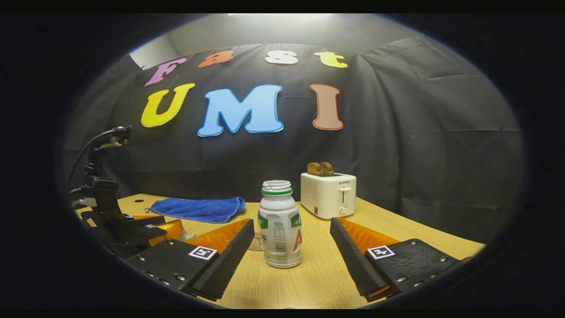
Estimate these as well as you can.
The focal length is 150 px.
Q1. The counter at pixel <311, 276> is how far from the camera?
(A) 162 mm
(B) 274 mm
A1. (A) 162 mm

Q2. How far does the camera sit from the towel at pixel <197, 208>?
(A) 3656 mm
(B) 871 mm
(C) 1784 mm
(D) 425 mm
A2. (D) 425 mm

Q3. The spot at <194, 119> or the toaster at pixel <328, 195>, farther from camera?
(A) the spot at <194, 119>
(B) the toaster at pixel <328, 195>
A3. (A) the spot at <194, 119>

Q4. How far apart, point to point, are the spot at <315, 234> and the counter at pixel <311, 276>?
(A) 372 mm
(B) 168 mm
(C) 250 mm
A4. (B) 168 mm

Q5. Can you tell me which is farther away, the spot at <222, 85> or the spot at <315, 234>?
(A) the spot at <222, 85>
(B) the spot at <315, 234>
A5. (A) the spot at <222, 85>

